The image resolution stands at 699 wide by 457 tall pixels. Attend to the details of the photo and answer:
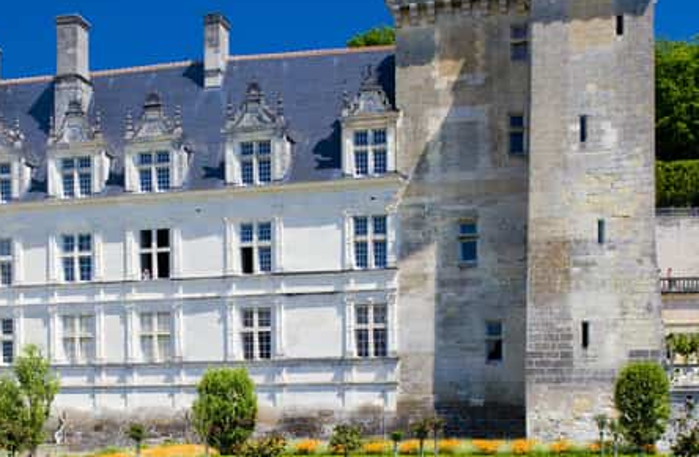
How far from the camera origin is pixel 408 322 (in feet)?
120

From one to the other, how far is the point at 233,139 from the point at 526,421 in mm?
13352

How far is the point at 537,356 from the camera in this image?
34336 millimetres

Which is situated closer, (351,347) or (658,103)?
(351,347)

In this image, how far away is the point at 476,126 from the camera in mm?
37174

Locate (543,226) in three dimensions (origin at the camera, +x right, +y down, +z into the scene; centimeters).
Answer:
(590, -1, 3493)

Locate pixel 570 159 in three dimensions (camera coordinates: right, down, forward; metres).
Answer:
(6.69, -2.04, 35.17)

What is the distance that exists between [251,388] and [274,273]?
18.1ft

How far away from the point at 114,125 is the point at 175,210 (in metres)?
4.73

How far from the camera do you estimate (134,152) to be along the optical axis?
37743 mm

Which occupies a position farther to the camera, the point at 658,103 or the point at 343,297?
the point at 658,103

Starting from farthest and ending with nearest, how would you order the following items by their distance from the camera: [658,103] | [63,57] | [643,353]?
[658,103] > [63,57] > [643,353]

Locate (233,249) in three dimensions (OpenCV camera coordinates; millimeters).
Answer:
(-3940, 714, 36912)

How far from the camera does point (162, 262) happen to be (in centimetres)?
3775

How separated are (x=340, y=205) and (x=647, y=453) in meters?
12.3

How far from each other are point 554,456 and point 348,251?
9.98m

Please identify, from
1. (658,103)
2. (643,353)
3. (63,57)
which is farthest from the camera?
(658,103)

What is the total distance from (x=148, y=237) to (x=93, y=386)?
5.62 m

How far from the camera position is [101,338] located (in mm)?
37282

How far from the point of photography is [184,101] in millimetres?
39794

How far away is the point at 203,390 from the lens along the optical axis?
104ft

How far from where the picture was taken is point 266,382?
36016 millimetres
